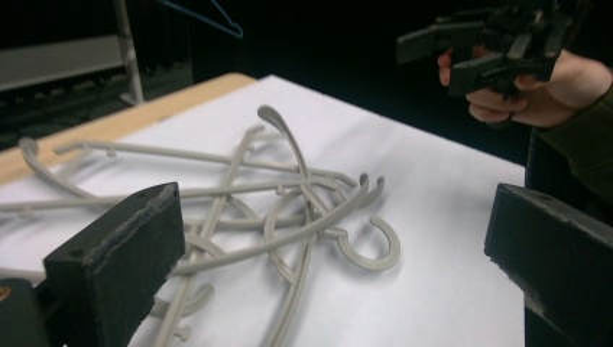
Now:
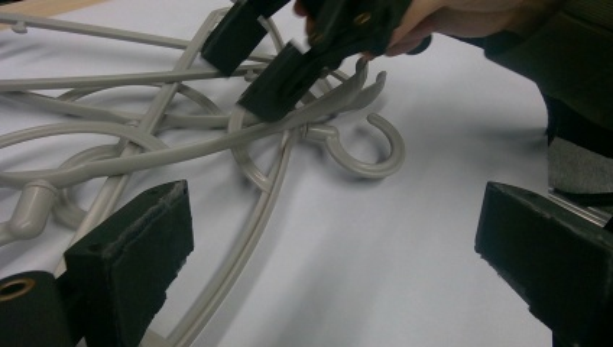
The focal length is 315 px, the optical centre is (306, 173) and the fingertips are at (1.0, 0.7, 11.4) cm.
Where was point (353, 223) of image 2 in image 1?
[361, 311]
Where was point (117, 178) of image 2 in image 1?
[188, 277]
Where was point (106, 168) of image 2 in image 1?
[179, 268]
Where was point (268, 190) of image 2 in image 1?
[295, 283]
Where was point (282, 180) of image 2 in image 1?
[306, 275]
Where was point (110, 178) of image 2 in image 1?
[183, 277]
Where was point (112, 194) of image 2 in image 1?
[186, 291]
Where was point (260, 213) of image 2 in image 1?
[290, 303]
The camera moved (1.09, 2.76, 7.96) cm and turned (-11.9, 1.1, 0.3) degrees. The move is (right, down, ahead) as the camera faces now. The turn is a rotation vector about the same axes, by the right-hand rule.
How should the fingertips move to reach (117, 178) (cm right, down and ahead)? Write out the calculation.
Same point in image 1: (188, 277)
Lens distortion: small
Without the rotation = (188, 277) rotated by (11.9, -1.1, -0.3) degrees = (187, 209)
Disparity in x = 187 - 117 = 70 px
Pixels from centre = 187 - 306 = -119 px
Depth = (focal length * move right - pixels from centre * move ahead) / disparity = (315 * 1.09 - (-119) * 7.96) / 70 = (343.35 - (-947.24)) / 70 = 1290.59 / 70 = 18.4 cm
Right of the camera = (x - centre x) * depth / focal length = (117 - 306) * 18.4 / 315 = -11.0 cm
Down from the camera = (y - centre y) * depth / focal length = (178 - 173) * 18.4 / 315 = 0.3 cm
Offset = (right, down, depth) - fingertips = (-11.0, 0.3, 18.4) - (1.0, 0.7, 11.4) = (-12.0, -0.4, 7.0) cm
Would the fingertips close on that exact spot? no
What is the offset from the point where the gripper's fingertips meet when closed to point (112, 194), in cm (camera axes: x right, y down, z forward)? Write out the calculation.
Same point in image 1: (186, 291)
Lens distortion: small
Without the rotation = (186, 291) rotated by (11.9, -1.1, -0.3) degrees = (186, 222)
Disparity in x = 186 - 112 = 74 px
Pixels from centre = 186 - 306 = -120 px
Depth = (focal length * move right - pixels from centre * move ahead) / disparity = (315 * 1.09 - (-120) * 7.96) / 74 = (343.35 - (-955.2)) / 74 = 1298.55 / 74 = 17.5 cm
Right of the camera ~ -10.9 cm
Down from the camera ~ 1.2 cm
Offset = (right, down, depth) - fingertips = (-10.9, 1.2, 17.5) - (1.0, 0.7, 11.4) = (-11.9, 0.5, 6.1) cm
Would the fingertips close on that exact spot? no
